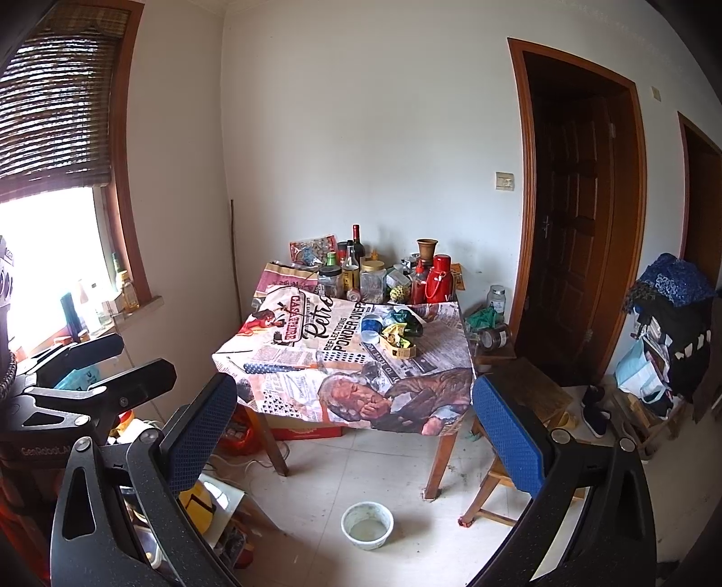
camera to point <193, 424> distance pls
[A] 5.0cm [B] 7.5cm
[B] 7.5cm
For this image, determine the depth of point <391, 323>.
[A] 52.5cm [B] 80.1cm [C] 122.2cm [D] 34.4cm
[B] 80.1cm
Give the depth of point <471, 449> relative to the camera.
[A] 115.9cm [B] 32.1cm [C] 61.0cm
[A] 115.9cm
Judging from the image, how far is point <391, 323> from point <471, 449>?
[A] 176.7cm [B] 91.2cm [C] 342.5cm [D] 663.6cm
[B] 91.2cm
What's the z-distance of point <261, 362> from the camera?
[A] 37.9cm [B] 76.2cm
[B] 76.2cm
